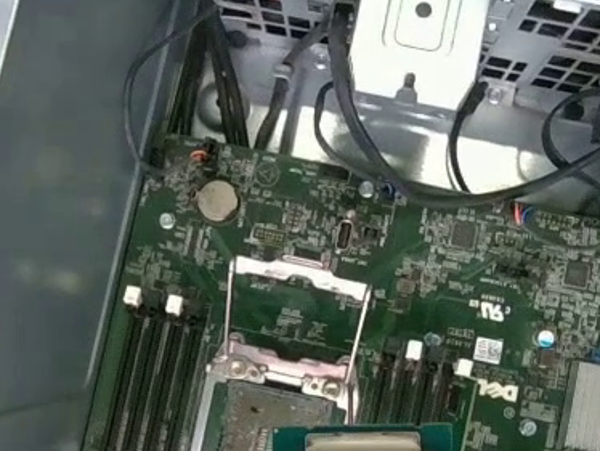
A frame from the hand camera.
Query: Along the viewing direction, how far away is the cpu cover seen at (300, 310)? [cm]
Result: 31.2 cm
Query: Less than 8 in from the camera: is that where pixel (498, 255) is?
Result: no
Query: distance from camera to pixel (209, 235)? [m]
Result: 0.322 m
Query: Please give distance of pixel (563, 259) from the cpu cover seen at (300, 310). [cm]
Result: 13.2 cm
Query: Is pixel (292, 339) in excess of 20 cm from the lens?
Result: yes
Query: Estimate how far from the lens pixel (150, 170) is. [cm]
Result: 30.9 cm
